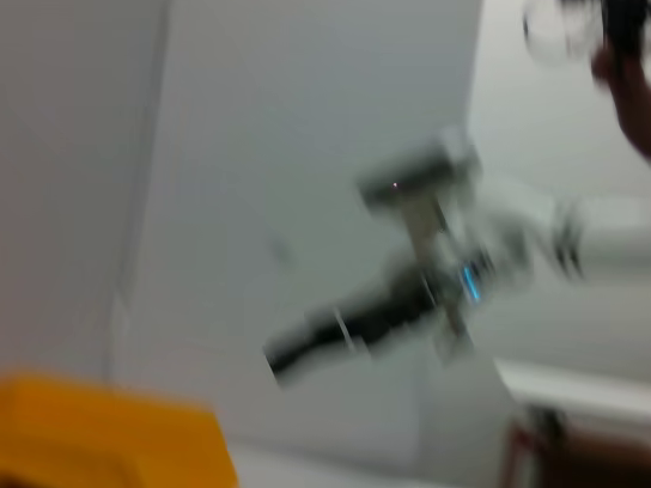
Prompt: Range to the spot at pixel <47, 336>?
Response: about 0.770m

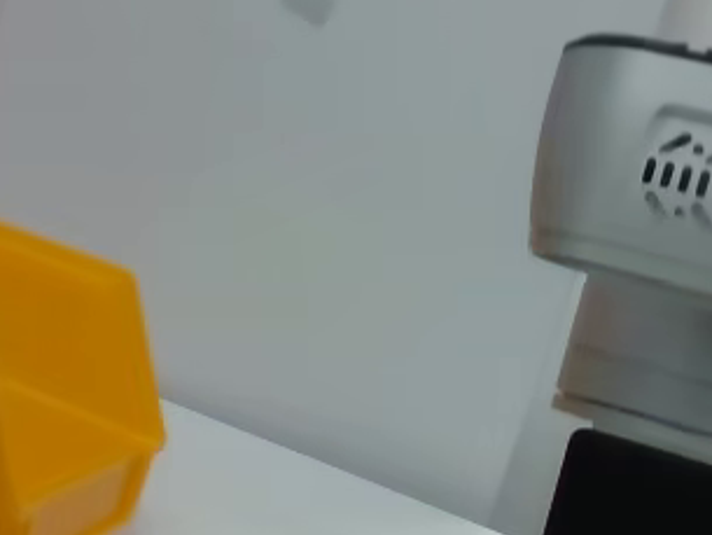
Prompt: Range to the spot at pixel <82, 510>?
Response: about 0.508m

